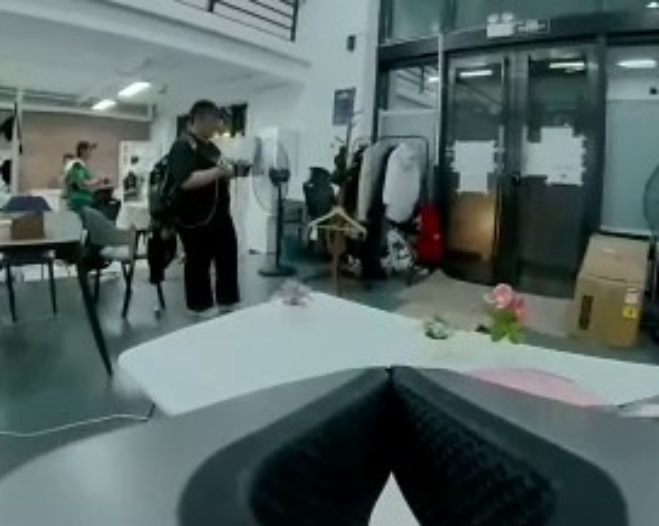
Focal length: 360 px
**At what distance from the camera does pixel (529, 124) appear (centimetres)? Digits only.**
330.4

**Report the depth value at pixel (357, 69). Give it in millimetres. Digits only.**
4380

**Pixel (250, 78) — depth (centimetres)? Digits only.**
510.3

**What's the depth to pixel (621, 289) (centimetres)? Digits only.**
226.5

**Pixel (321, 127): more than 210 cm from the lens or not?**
yes

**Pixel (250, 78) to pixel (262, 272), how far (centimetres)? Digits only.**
298.1

